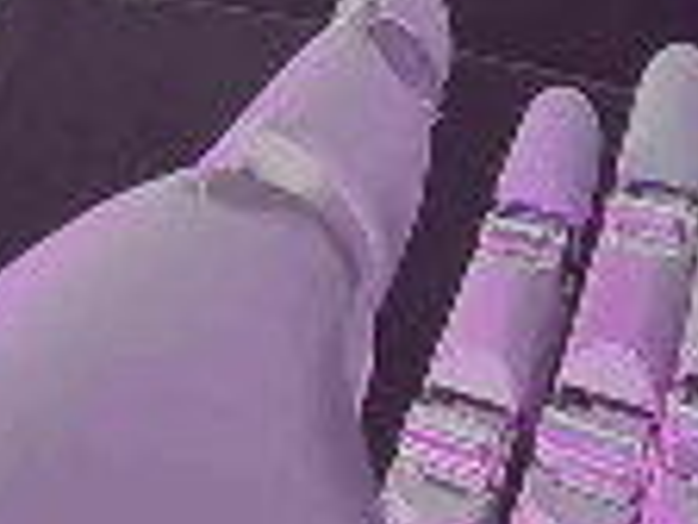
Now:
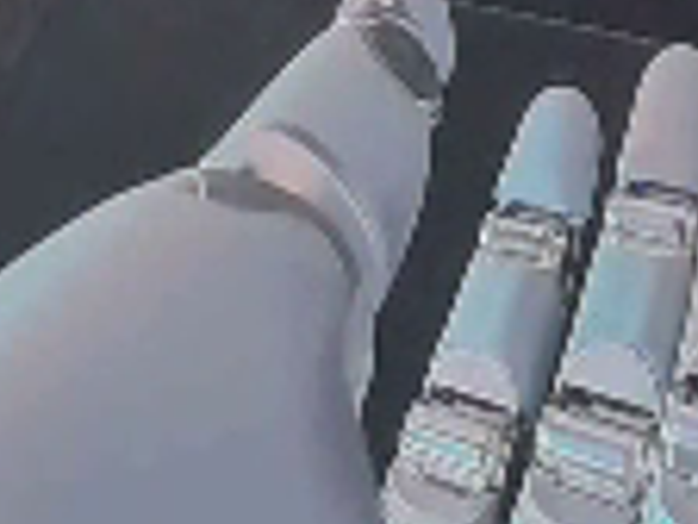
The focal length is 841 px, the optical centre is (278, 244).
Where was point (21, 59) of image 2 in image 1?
[0, 89]
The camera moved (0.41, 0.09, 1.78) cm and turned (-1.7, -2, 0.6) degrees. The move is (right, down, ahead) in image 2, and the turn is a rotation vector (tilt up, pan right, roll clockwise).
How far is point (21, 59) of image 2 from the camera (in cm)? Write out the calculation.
In image 1: (0, 89)
Lens distortion: too large to triangulate
Depth ≈ 114.6 cm
